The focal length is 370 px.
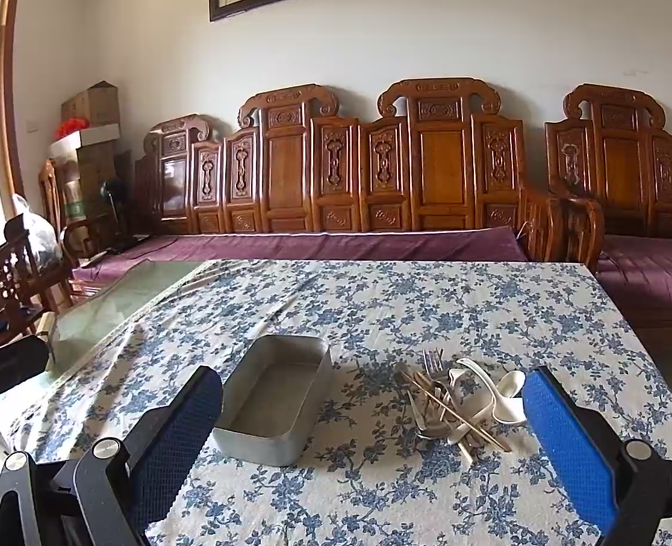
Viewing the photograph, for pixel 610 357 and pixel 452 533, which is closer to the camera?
pixel 452 533

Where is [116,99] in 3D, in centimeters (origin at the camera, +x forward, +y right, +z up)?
(191.9, -146.1, 110.6)

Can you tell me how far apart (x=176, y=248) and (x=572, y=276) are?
1645mm

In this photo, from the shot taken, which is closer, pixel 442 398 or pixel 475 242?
pixel 442 398

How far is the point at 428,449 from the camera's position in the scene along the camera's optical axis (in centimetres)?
39.7

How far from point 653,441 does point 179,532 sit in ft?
1.890

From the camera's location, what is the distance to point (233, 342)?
668 millimetres

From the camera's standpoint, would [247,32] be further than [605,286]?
Yes

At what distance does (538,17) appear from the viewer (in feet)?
3.746

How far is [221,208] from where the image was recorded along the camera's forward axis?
182.4 centimetres

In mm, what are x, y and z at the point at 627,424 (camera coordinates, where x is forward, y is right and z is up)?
(342, 374, -202)

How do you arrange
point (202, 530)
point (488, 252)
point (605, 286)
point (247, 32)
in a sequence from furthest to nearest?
point (247, 32), point (488, 252), point (605, 286), point (202, 530)

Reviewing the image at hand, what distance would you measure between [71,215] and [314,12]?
68.13 inches

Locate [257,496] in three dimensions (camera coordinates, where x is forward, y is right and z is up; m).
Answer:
(0.359, -0.094, -0.252)

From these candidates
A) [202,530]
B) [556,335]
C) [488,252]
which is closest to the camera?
[202,530]

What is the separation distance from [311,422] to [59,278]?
1.859 metres

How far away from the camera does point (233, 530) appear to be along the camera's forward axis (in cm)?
31.6

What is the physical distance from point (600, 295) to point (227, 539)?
791 millimetres

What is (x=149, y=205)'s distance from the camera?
6.515 feet

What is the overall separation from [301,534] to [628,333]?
61.8cm

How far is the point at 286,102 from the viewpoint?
1603 mm

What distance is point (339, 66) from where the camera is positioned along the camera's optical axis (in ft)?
4.949

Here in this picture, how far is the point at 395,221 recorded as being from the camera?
5.110 feet
